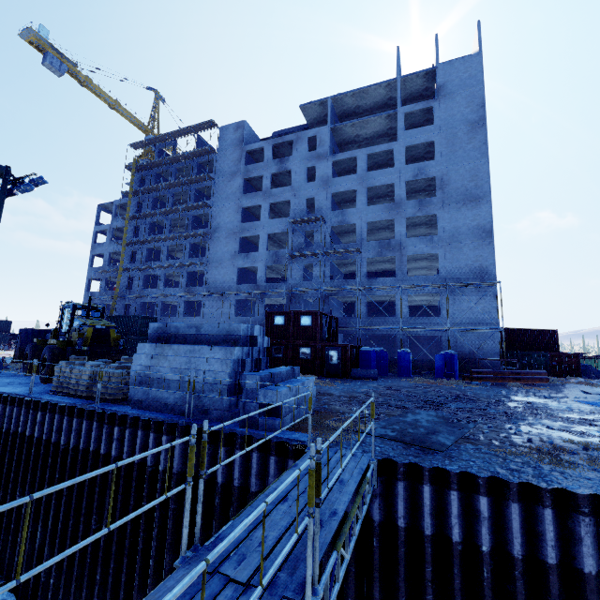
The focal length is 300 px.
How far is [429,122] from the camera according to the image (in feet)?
113

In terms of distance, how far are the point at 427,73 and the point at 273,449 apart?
4086 centimetres

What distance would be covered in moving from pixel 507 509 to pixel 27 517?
23.5ft

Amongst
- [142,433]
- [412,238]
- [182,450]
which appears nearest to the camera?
[182,450]

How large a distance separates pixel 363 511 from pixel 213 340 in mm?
6783

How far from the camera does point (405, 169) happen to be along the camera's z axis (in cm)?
3158

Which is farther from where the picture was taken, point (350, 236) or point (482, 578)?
point (350, 236)

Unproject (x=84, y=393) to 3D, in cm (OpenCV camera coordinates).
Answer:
(-833, 361, 1162)

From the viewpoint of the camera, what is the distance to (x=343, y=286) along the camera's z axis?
30.3m

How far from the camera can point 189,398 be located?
9.38m

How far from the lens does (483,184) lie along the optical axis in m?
28.6

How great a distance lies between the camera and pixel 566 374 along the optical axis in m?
29.4

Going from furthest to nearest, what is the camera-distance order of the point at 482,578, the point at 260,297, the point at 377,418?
the point at 260,297 → the point at 377,418 → the point at 482,578

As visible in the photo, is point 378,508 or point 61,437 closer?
point 378,508

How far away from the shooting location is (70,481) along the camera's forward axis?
7.39 ft

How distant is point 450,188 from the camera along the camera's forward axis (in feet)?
97.1

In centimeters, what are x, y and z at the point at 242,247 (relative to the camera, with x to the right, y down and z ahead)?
(-759, -697, 3950)

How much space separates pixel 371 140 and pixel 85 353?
124 feet

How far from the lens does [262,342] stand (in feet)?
35.2

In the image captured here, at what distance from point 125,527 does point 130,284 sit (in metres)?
44.1

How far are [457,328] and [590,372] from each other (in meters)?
15.0

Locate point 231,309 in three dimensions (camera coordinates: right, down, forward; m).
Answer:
(-8.50, 1.21, 37.00)

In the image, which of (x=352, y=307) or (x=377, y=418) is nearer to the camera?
(x=377, y=418)
